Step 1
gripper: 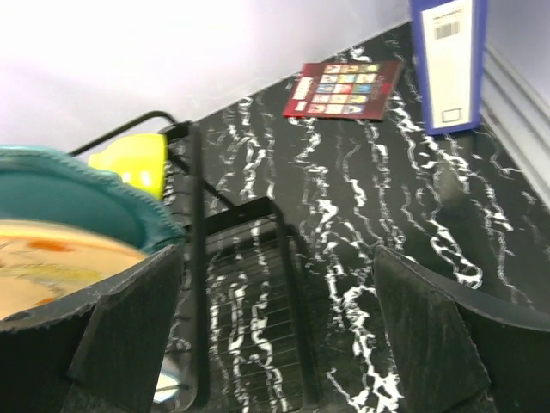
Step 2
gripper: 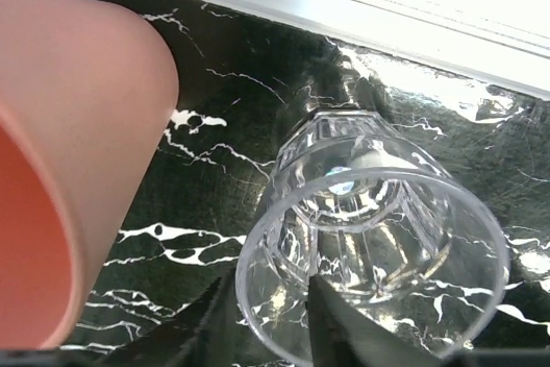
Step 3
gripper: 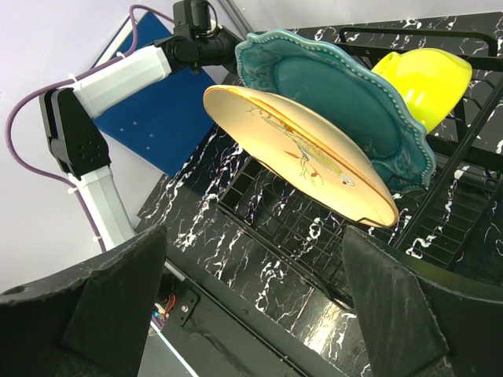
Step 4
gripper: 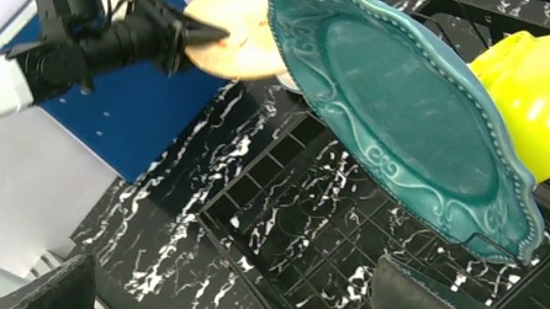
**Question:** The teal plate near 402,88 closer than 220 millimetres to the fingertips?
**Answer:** Yes.

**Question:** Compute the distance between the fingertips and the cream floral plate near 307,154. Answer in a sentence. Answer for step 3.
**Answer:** The cream floral plate near 307,154 is 160 millimetres away.

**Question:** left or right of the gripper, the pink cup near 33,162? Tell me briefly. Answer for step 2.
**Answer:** Should be left.

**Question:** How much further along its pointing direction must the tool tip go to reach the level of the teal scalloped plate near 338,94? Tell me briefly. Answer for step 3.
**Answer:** Close to 136 millimetres.

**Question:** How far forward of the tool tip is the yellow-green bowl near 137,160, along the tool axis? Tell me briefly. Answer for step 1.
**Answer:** 151 millimetres or so.

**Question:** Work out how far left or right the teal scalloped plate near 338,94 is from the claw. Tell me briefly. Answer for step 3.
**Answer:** Roughly 69 millimetres right for the teal scalloped plate near 338,94.

